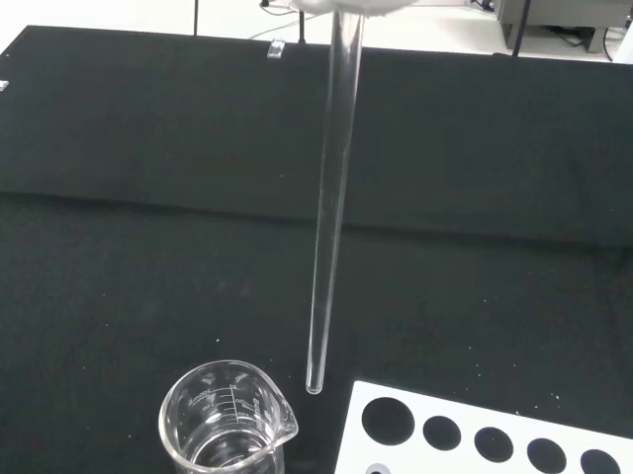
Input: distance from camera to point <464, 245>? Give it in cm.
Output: 56.2cm.
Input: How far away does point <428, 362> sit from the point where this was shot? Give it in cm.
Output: 47.4cm.
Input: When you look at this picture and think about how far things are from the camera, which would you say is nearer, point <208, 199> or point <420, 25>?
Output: Point <208, 199>.
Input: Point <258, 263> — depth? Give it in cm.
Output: 54.1cm.
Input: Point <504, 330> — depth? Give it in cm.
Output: 49.8cm.
